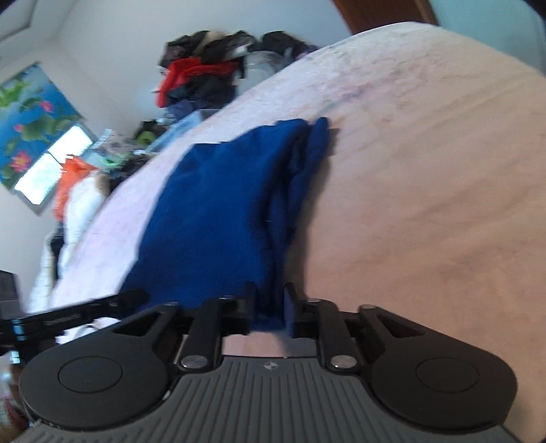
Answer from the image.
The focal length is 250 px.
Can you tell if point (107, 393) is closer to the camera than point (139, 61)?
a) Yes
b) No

a

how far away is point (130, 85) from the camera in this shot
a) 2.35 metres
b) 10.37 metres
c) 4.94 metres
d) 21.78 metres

a

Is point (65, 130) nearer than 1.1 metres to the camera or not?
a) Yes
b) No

b

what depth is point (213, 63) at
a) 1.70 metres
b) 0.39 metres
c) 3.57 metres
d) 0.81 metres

a

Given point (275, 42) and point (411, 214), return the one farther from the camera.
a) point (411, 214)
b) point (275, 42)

b

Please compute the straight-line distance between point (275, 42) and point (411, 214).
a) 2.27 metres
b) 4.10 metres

a

